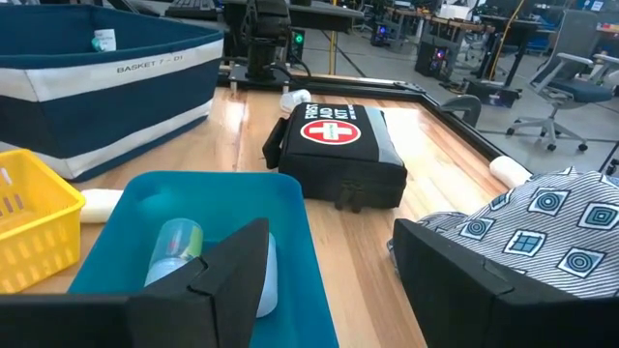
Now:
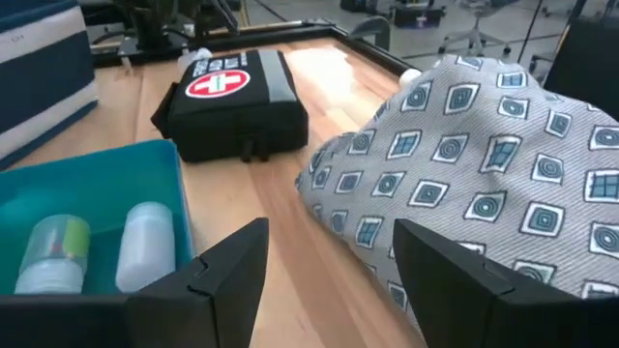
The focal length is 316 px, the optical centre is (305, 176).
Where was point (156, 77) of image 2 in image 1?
[257, 105]
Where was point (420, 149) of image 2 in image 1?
[544, 252]
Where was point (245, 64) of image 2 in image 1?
[354, 118]
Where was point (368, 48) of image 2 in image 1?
[458, 124]
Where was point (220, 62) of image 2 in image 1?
[329, 110]
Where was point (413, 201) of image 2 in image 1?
hidden
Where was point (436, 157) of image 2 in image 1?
[563, 266]
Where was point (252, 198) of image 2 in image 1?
[343, 247]
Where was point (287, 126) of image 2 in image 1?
[387, 186]
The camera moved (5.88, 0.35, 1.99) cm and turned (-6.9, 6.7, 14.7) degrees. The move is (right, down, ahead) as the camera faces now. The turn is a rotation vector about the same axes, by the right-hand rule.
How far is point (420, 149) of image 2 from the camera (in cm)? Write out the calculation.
Same point in image 1: (544, 252)
Lens distortion: small
With the camera's turn undone = (544, 252) rotated by (6.9, -6.7, -14.7) degrees = (494, 156)
Disparity in x = 494 − 420 = 74 px
Pixels from centre = 494 − 305 = 189 px
Depth = (focal length × move right − pixels from centre × move ahead) ÷ disparity = (316 × 5.88 − 189 × 1.99) ÷ 74 = (1858.08 − 376.11) ÷ 74 = 1481.97 ÷ 74 = 20.0 cm
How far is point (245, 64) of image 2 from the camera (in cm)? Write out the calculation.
Same point in image 1: (354, 118)
Lens distortion: small
With the camera's turn undone = (354, 118) rotated by (6.9, -6.7, -14.7) degrees = (296, 72)
Disparity in x = 296 − 245 = 51 px
Pixels from centre = 296 − 305 = -9 px
Depth = (focal length × move right − pixels from centre × move ahead) ÷ disparity = (316 × 5.88 − (-9) × 1.99) ÷ 51 = (1858.08 − (-17.91)) ÷ 51 = 1875.99 ÷ 51 = 36.8 cm
